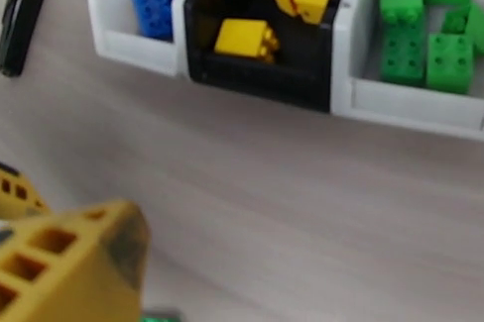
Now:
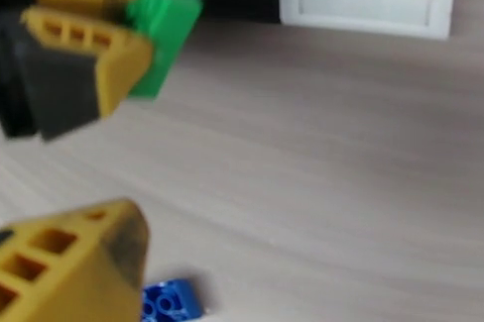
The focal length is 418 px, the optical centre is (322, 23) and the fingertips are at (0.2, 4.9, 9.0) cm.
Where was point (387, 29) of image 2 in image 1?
[441, 130]
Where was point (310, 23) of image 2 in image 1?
[362, 117]
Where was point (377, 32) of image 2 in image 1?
[430, 132]
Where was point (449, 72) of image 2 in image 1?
out of view
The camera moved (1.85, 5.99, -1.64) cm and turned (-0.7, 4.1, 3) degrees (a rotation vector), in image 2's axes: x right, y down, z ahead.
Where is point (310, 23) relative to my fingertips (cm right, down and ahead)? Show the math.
In image 1: (362, 117)
Lens distortion: small
Without the rotation = (362, 117) rotated by (0.7, -4.1, -3) degrees = (337, 110)
Disparity in y = 110 - 23 = 87 px
Pixels from centre = 110 - 23 = 87 px
Depth = (focal length × move down - pixels from centre × move ahead) / disparity = (418 × 5.99 - 87 × (-1.64)) / 87 = (2503.82 - (-142.68)) / 87 = 2646.5 / 87 = 30.4 cm
Right of the camera = (x - centre x) × depth / focal length = (310 - 322) × 30.4 / 418 = -0.9 cm
Down from the camera = (y - centre y) × depth / focal length = (23 - 23) × 30.4 / 418 = 0.0 cm
Offset = (right, down, depth) - fingertips = (-0.9, 0.0, 30.4) - (0.2, 4.9, 9.0) = (-1.1, -4.9, 21.4) cm
Between the fingers? no
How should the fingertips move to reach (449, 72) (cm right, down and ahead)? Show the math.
In image 1: out of view, so can't triangulate
Depth by eye ≈ 28.8 cm
Right of the camera ≈ 9.1 cm
Down from the camera ≈ 3.5 cm
Offset = (right, down, depth) - fingertips = (9.1, 3.5, 28.8) - (0.2, 4.9, 9.0) = (8.9, -1.4, 19.8) cm
Between the fingers? no
